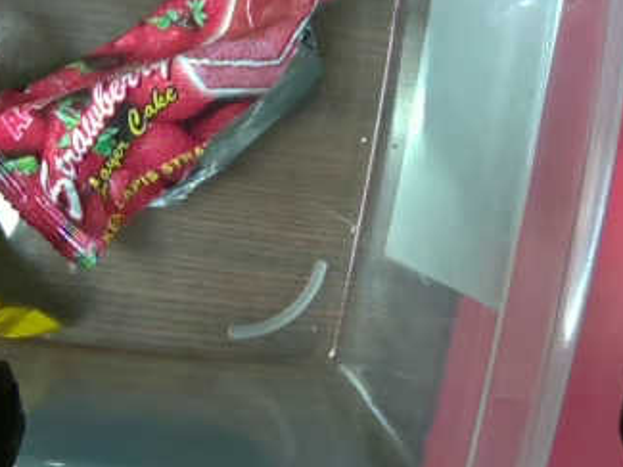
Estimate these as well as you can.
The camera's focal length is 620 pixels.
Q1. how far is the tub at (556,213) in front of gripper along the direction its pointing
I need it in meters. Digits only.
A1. 0.03

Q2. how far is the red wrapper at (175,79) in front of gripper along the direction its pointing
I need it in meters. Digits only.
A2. 0.08

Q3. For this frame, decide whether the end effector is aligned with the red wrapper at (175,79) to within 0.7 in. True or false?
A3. false

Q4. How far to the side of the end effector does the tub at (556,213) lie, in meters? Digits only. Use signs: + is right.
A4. +0.05

